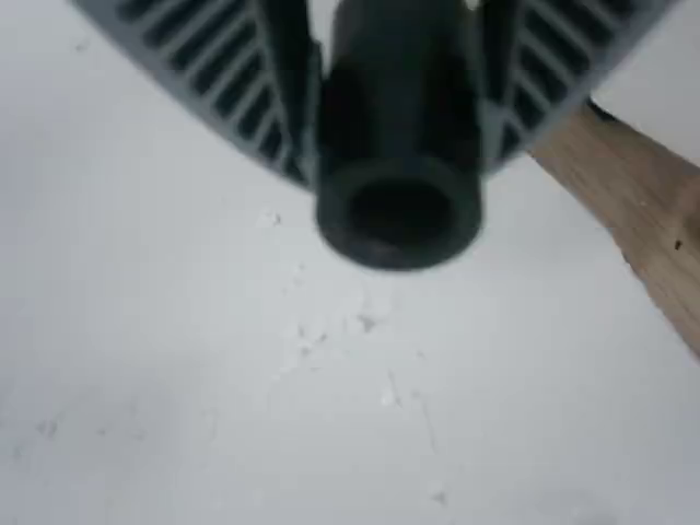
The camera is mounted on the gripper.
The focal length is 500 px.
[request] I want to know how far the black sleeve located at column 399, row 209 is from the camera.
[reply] The black sleeve located at column 399, row 209 sits about 0.083 m away.
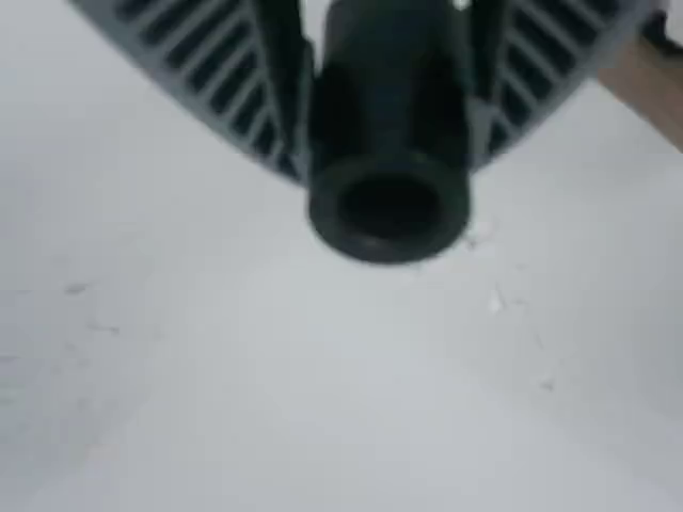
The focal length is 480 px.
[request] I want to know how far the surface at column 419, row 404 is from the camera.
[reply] The surface at column 419, row 404 sits about 0.273 m away.
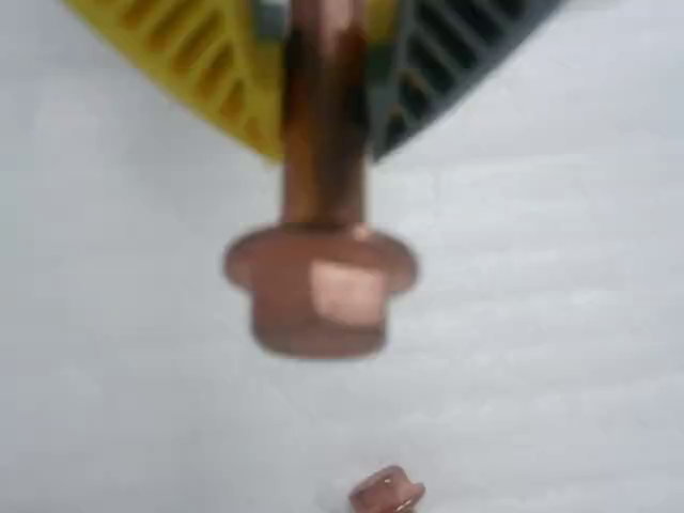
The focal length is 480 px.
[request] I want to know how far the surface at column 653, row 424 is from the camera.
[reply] The surface at column 653, row 424 sits about 0.271 m away.
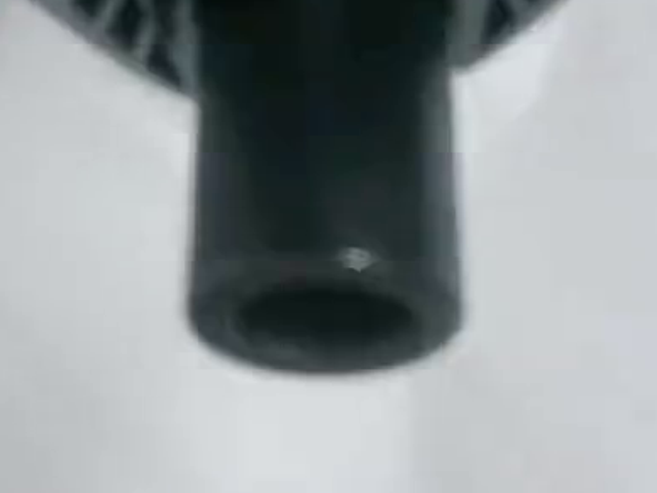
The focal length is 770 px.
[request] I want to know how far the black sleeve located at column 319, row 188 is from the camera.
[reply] The black sleeve located at column 319, row 188 sits about 0.084 m away.
